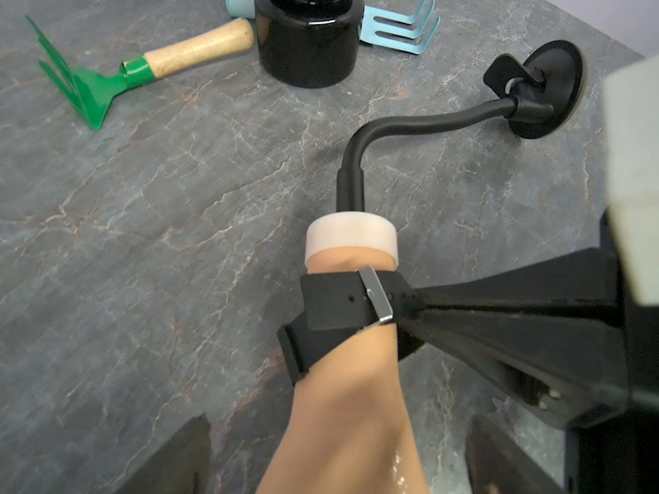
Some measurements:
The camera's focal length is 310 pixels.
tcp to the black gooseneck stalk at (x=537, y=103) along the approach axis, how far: 203 mm
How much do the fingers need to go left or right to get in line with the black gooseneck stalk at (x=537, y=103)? 159 mm right
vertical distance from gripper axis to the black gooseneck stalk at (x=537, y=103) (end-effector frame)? 77 mm up
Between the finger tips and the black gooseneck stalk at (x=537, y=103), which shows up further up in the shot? the black gooseneck stalk at (x=537, y=103)
